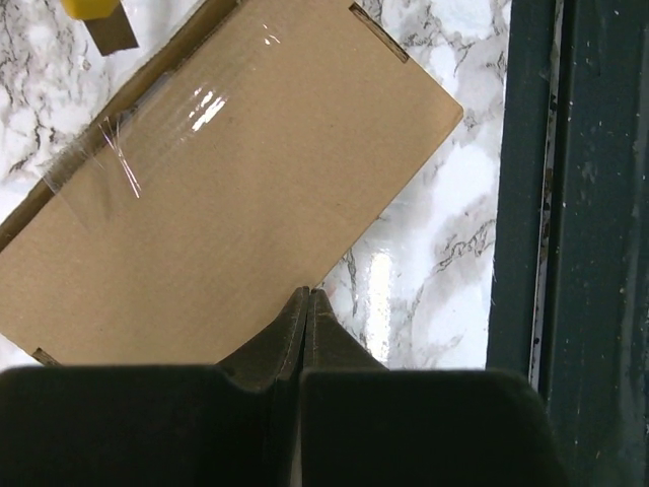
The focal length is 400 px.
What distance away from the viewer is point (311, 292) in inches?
5.53

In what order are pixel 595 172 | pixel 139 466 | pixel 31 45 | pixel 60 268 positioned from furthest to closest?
pixel 595 172
pixel 31 45
pixel 60 268
pixel 139 466

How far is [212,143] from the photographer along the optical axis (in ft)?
0.49

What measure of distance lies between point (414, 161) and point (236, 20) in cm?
8.6

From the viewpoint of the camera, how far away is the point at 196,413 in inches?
1.29

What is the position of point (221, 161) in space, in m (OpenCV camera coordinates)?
(-0.040, -0.033, 0.149)

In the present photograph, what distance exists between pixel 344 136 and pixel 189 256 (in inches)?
2.95

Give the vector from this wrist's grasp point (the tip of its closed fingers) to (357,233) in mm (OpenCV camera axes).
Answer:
(18, -24, 8)

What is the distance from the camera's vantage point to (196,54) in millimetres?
147

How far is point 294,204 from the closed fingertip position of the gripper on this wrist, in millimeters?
36

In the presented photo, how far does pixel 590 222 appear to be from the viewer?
0.23 m

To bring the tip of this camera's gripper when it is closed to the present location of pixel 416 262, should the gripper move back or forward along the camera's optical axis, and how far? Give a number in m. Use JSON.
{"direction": "forward", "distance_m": 0.063}

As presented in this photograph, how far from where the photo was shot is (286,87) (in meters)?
0.15

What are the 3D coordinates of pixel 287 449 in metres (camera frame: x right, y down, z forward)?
(-0.006, 0.032, 0.063)

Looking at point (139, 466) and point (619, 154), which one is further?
point (619, 154)

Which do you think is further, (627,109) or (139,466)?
(627,109)

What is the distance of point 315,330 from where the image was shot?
10.1cm

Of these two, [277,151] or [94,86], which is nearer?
[277,151]

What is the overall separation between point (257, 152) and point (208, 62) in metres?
0.04

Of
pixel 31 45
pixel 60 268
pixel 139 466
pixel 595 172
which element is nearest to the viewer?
pixel 139 466

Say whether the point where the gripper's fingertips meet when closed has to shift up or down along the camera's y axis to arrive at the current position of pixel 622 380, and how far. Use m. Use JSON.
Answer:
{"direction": "down", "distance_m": 0.059}

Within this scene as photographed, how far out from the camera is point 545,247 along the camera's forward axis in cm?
22.5

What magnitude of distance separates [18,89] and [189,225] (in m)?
0.12

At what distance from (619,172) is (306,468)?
0.871 feet

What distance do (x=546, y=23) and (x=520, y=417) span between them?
0.26 metres

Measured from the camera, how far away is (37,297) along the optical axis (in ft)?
0.47

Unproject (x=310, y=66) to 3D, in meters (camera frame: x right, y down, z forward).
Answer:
(-0.006, -0.070, 0.151)
